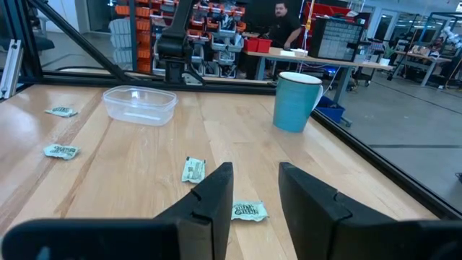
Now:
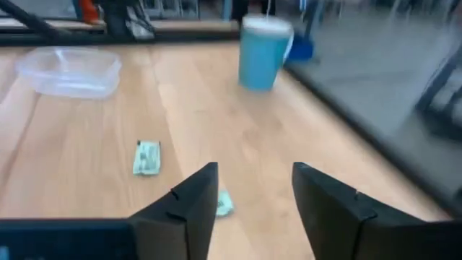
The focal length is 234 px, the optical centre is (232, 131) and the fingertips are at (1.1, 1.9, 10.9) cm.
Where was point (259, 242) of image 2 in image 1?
[290, 247]
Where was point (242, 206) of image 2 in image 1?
[275, 216]
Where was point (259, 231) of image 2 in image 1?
[287, 238]
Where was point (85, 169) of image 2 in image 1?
[143, 173]
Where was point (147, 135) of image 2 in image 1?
[194, 154]
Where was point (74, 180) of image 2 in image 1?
[134, 181]
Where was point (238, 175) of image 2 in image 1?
[271, 192]
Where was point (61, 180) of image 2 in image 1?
[124, 179]
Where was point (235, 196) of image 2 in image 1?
[269, 207]
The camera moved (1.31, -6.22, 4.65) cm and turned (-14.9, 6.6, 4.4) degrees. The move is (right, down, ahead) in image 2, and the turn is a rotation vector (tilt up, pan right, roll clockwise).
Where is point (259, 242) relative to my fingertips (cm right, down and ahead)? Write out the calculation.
Same point in image 1: (290, 247)
Lens distortion: small
With the camera's turn undone = (290, 247) rotated by (14.9, -6.6, -4.4) degrees = (264, 174)
Disparity in y = 174 - 242 = -68 px
Pixels from centre = 174 - 131 = 43 px
Depth = (focal length × move down - pixels from centre × move ahead) / disparity = (234 × (-6.22) - 43 × 4.65) / (-68) = (-1455.48 - 199.95) / (-68) = -1655.43 / (-68) = 24.3 cm
Right of the camera = (x - centre x) × depth / focal length = (259 - 232) × 24.3 / 234 = 2.8 cm
Down from the camera = (y - centre y) × depth / focal length = (242 - 131) × 24.3 / 234 = 11.5 cm
From the fingertips = (right, down, depth) - fingertips = (2.8, 11.5, 24.3) - (1.1, 1.9, 10.9) = (1.7, 9.6, 13.4) cm
Between the fingers? no
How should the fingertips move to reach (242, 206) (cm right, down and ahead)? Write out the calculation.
Same point in image 1: (275, 216)
Lens distortion: small
With the camera's turn undone = (275, 216) rotated by (14.9, -6.6, -4.4) degrees = (250, 149)
Disparity in y = 149 - 206 = -57 px
Pixels from centre = 149 - 131 = 18 px
Depth = (focal length × move down - pixels from centre × move ahead) / disparity = (234 × (-6.22) - 18 × 4.65) / (-57) = (-1455.48 - 83.7) / (-57) = -1539.18 / (-57) = 27.0 cm
Right of the camera = (x - centre x) × depth / focal length = (242 - 232) × 27.0 / 234 = 1.2 cm
Down from the camera = (y - centre y) × depth / focal length = (206 - 131) × 27.0 / 234 = 8.7 cm
From the fingertips = (right, down, depth) - fingertips = (1.2, 8.7, 27.0) - (1.1, 1.9, 10.9) = (0.1, 6.8, 16.1) cm
Between the fingers? no
